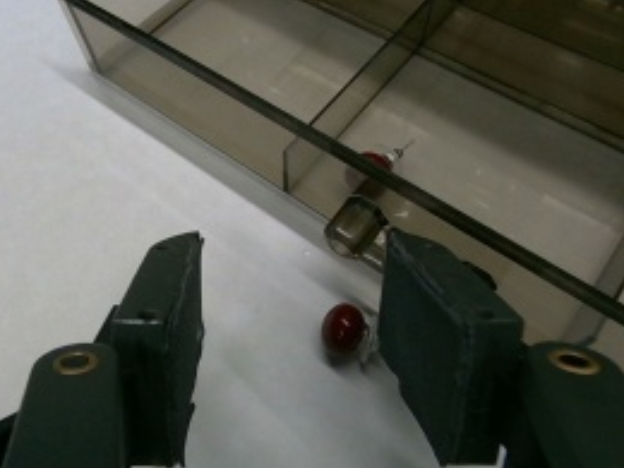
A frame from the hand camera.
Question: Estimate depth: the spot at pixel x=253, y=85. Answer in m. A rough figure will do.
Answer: 0.16 metres

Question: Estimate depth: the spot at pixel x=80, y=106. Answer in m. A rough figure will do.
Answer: 0.15 metres

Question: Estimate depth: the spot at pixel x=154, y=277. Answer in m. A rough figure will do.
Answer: 0.07 metres

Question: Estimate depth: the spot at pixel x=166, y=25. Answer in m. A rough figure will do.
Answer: 0.17 metres

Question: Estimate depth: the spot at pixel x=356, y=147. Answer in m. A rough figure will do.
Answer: 0.14 metres

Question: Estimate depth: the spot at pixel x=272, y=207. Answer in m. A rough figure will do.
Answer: 0.13 metres

